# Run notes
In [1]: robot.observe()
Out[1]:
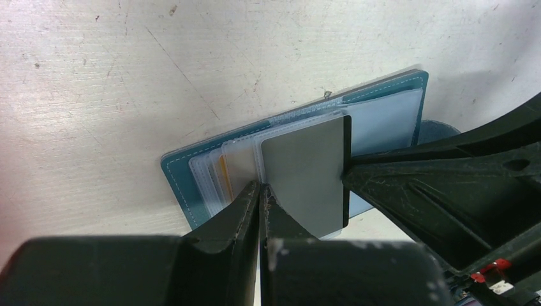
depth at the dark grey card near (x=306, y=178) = 17 cm
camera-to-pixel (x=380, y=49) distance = 15 cm
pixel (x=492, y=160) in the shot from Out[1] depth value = 13 cm
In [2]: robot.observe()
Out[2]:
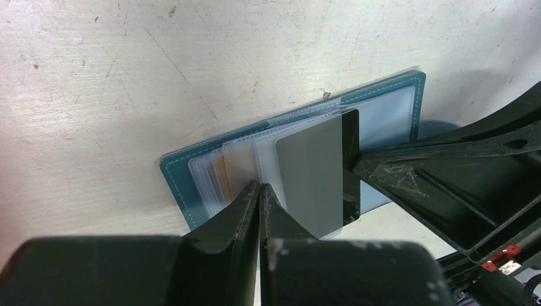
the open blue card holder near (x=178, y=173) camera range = 14 cm
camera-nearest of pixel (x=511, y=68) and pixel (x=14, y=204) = Pixel (x=14, y=204)
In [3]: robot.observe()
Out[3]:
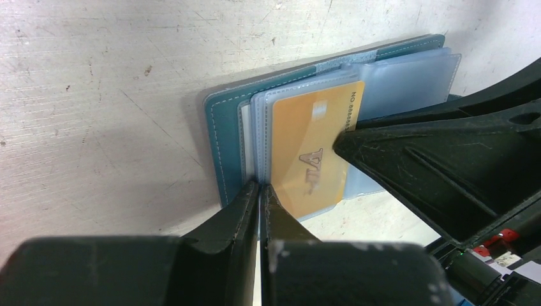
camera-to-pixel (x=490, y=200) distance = 13 cm
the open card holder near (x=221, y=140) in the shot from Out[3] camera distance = 13 cm
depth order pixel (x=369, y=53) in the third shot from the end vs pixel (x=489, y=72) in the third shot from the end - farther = Pixel (x=489, y=72) in the third shot from the end
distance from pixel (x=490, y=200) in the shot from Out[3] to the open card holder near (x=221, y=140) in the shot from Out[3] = 13 cm
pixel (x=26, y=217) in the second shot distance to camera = 12 cm
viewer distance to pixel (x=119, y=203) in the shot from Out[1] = 14 cm
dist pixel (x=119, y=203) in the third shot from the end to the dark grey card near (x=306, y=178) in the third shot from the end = 10 cm
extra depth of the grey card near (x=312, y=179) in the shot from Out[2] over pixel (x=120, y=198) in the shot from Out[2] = 3 cm
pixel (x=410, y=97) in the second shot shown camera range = 17 cm
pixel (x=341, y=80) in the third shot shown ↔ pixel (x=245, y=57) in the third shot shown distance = 5 cm
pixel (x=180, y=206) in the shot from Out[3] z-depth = 14 cm
